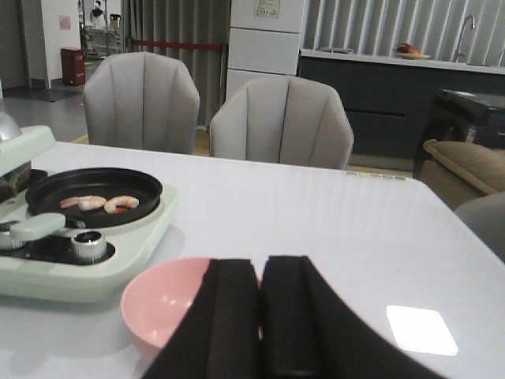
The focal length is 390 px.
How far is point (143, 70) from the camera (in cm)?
176.9
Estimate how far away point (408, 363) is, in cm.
6.6
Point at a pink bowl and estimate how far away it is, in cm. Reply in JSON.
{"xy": [156, 299], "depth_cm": 37.9}
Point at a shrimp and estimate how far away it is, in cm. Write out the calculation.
Location: (116, 203)
Edges: (104, 208), (136, 199)
Size in the image = √((136 − 104)² + (208 − 199)²) = 33 px
Actual size ≈ 4.2 cm
Distance from the camera = focal length × actual size / size in the image = 390 × 4.2 / 33 = 49.6 cm
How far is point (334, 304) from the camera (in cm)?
8.5
